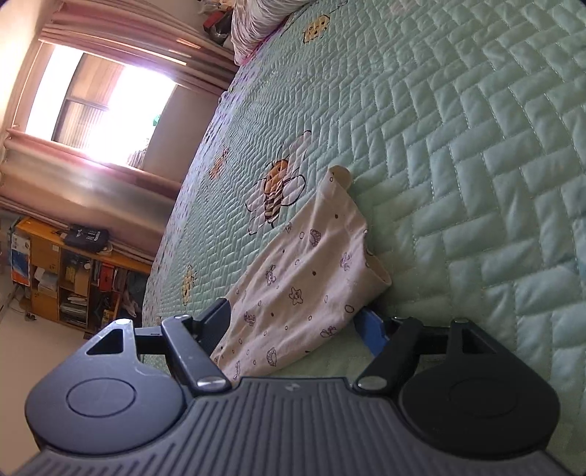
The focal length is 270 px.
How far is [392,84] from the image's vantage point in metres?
0.19

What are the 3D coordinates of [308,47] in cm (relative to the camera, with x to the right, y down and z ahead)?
(2.4, -35.4, 40.8)

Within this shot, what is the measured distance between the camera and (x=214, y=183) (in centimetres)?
65.3

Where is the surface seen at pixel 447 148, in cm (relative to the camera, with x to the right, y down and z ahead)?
(8.8, -5.4, 13.5)

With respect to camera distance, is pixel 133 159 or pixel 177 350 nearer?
pixel 177 350

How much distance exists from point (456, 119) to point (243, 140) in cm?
47.8

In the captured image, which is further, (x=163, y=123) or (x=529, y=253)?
(x=163, y=123)

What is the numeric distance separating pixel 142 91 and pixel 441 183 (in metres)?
2.93

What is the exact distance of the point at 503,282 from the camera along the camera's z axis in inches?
3.61

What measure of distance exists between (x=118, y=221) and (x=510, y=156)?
2593 mm

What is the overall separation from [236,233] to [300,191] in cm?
15.8

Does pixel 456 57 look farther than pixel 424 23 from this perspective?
No

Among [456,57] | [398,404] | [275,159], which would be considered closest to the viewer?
[398,404]

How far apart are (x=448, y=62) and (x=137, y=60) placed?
8.090 ft

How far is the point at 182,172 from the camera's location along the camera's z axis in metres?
2.26

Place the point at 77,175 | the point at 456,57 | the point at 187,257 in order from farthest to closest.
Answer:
the point at 77,175
the point at 187,257
the point at 456,57

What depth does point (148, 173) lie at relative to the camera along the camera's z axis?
208.3cm

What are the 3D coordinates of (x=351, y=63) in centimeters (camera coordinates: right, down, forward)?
(6.4, -20.2, 25.9)

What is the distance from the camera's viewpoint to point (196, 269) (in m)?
0.55

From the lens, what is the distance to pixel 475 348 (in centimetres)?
6.8

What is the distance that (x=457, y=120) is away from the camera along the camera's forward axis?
131mm

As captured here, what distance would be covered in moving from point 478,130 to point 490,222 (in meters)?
0.06

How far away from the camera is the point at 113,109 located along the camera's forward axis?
2.11 m
